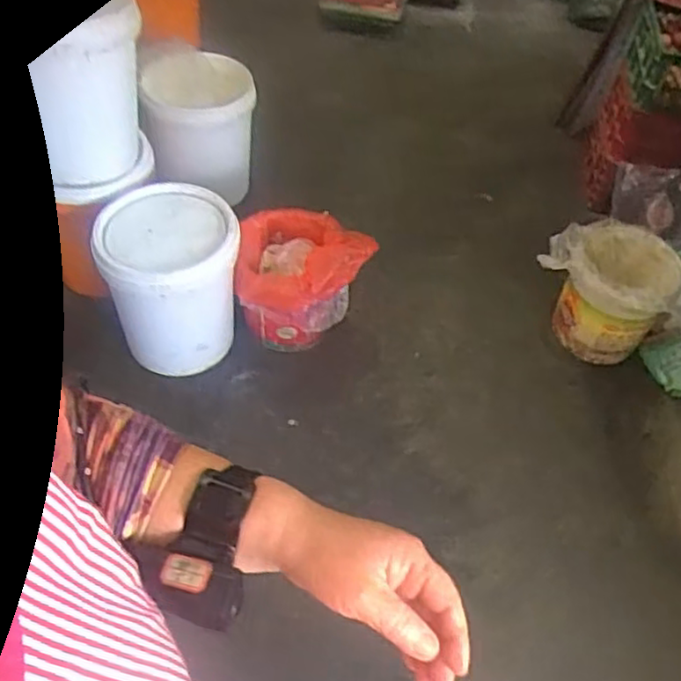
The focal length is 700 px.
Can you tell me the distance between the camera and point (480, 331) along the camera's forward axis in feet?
6.118

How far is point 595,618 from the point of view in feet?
4.581

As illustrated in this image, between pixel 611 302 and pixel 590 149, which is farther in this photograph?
pixel 590 149

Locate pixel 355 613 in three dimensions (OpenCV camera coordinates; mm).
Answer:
(9, 162, 416)

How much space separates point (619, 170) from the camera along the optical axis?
6.583 feet

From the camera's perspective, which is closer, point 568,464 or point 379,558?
point 379,558

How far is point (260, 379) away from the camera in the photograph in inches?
67.39

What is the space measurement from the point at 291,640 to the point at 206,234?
83.2 cm

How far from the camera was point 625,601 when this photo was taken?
1.422 metres

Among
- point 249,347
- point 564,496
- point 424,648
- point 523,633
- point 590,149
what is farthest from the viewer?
point 590,149

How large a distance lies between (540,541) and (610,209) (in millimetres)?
1151

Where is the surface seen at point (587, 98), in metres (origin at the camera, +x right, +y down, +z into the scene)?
(0.831, -0.813, 2.365)

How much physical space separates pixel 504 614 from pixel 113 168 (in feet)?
4.193

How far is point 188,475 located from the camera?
448 millimetres

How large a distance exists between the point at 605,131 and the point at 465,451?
1239 millimetres

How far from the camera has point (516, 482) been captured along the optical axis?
5.064ft

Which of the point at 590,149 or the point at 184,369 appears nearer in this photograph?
the point at 184,369

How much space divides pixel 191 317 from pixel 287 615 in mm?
658

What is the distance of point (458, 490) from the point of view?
1556 millimetres

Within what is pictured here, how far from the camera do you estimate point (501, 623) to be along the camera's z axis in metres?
1.379

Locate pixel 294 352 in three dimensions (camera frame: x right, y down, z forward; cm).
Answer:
(-11.7, 3.0, 178.2)

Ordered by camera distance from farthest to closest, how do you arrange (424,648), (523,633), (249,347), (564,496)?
(249,347), (564,496), (523,633), (424,648)

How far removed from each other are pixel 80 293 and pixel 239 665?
1042 mm
